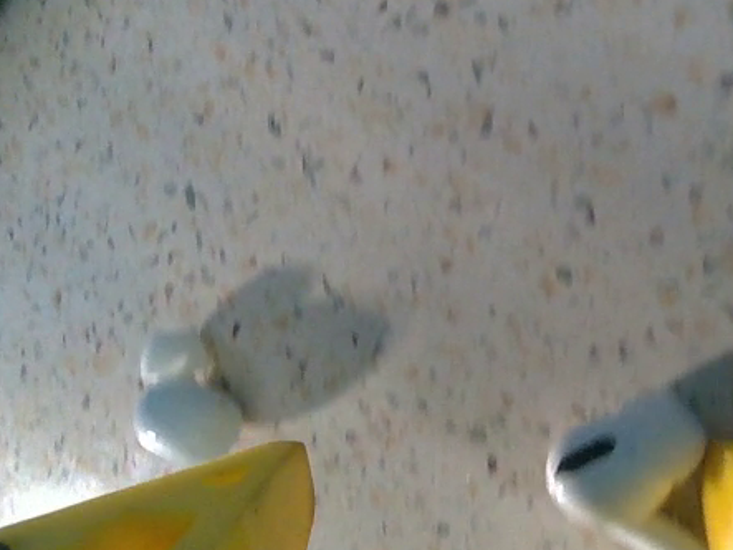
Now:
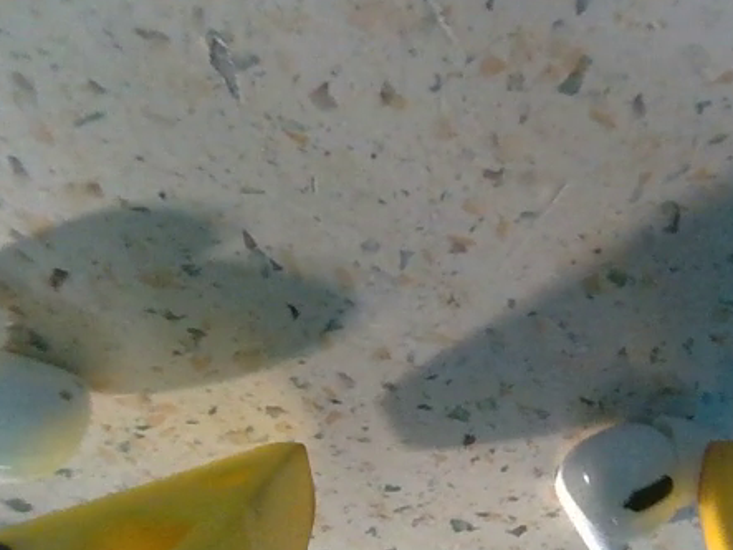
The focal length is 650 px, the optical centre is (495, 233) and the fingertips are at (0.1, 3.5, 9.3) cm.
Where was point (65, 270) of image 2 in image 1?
[239, 324]
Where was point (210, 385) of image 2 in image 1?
[311, 412]
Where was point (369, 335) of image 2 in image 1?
[401, 355]
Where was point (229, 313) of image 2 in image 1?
[318, 347]
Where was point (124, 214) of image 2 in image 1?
[266, 276]
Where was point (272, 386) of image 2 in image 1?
[347, 412]
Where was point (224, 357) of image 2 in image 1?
[318, 386]
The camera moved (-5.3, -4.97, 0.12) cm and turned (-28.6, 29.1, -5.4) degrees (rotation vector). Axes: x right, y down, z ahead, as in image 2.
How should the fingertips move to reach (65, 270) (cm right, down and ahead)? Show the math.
Same point in image 1: (239, 324)
Lens distortion: small
With the camera's turn undone = (239, 324) rotated by (28.6, -29.1, 5.4) degrees = (-352, -124)
Parallax in x = -352 - 65 = -417 px
Pixels from centre = -352 - 495 = -847 px
Depth = (focal length × move right - pixels from centre × move ahead) / parallax = (650 × (-5.3) - (-847) × 0.12) / (-417) = (-3445 - (-101.64)) / (-417) = -3343.36 / (-417) = 8.0 cm
Right of the camera = (x - centre x) × depth / focal length = (65 - 495) × 8.0 / 650 = -5.3 cm
Down from the camera = (y - centre y) × depth / focal length = (270 - 233) × 8.0 / 650 = 0.5 cm
Offset = (right, down, depth) - fingertips = (-5.3, 0.5, 8.0) - (0.1, 3.5, 9.3) = (-5.4, -3.0, -1.3) cm
Would the fingertips close on that exact spot? no
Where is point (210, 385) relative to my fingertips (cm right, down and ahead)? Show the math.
Same point in image 1: (311, 412)
Lens distortion: small
With the camera's turn undone = (311, 412) rotated by (28.6, -29.1, 5.4) degrees = (-162, 32)
Parallax in x = -162 - 210 = -372 px
Pixels from centre = -162 - 495 = -657 px
Depth = (focal length × move right - pixels from centre × move ahead) / parallax = (650 × (-5.3) - (-657) × 0.12) / (-372) = (-3445 - (-78.84)) / (-372) = -3366.16 / (-372) = 9.0 cm
Right of the camera = (x - centre x) × depth / focal length = (210 - 495) × 9.0 / 650 = -3.9 cm
Down from the camera = (y - centre y) × depth / focal length = (385 - 233) × 9.0 / 650 = 2.1 cm
Offset = (right, down, depth) - fingertips = (-3.9, 2.1, 9.0) - (0.1, 3.5, 9.3) = (-4.0, -1.4, -0.3) cm
Would the fingertips close on that exact spot? maybe
